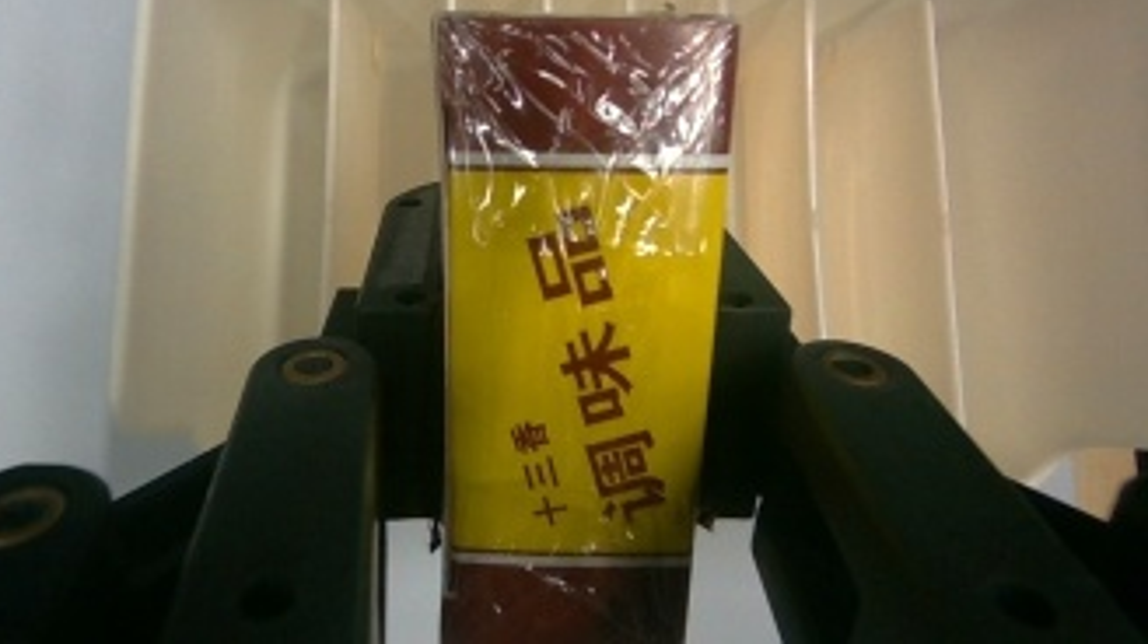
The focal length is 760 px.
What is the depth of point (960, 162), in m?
0.23
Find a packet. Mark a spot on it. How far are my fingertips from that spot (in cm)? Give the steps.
Where the fingertips would meet: at (534, 274), depth ≈ 11.4 cm
Packet: at (586, 99), depth ≈ 7.3 cm
Forward = object depth − fingertip depth = 7.3 − 11.4 = -4.1 cm
Right of the fingertips ≈ 0.2 cm
Down from the fingertips ≈ -1.9 cm
Total distance = √(forward² + right² + down²) = √((-4.1)² + 0.2² + (-1.9)²) = 4.5 cm
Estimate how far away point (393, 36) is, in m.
0.24
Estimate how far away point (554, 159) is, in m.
0.07
